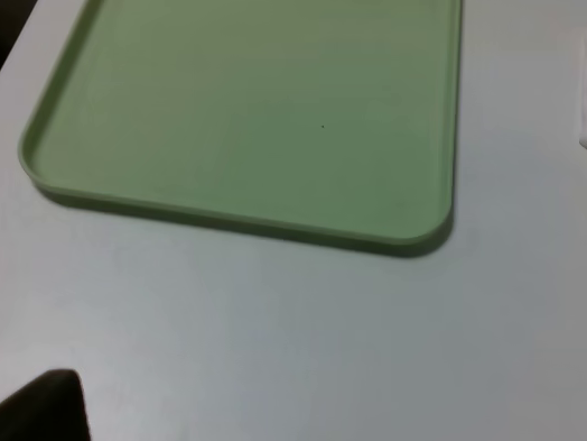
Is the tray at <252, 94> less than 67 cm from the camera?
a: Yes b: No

a: Yes

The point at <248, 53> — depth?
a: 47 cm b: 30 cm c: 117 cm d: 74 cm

a: 47 cm

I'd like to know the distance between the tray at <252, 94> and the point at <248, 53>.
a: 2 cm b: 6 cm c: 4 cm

c: 4 cm

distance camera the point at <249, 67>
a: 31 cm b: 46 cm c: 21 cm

b: 46 cm

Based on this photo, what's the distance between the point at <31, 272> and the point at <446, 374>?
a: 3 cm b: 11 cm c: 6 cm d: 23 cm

d: 23 cm

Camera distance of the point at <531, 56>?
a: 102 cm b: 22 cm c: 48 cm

c: 48 cm

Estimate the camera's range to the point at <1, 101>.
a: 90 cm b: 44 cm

b: 44 cm

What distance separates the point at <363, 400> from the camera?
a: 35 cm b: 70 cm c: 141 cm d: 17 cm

a: 35 cm

